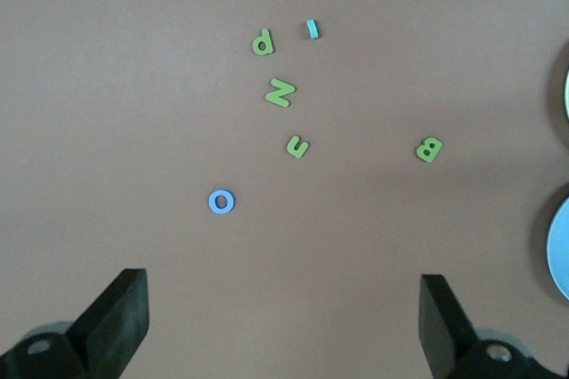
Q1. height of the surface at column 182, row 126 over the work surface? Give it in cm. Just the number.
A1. 0.0

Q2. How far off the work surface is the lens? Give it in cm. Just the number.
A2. 61.4

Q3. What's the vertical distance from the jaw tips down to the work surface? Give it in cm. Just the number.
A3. 45.6

